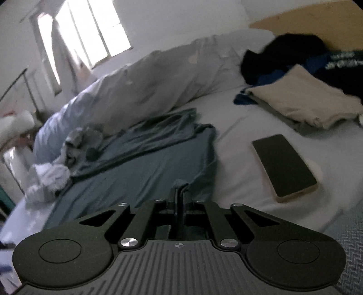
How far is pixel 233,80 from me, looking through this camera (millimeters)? 752 millimeters.
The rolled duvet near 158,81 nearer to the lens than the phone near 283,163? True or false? False.
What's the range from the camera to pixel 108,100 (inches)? 28.4 inches.
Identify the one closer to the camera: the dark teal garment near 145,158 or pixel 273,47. The dark teal garment near 145,158.
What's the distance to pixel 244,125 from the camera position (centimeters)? 39.6 centimeters.
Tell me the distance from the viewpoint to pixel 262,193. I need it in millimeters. 220 millimeters.
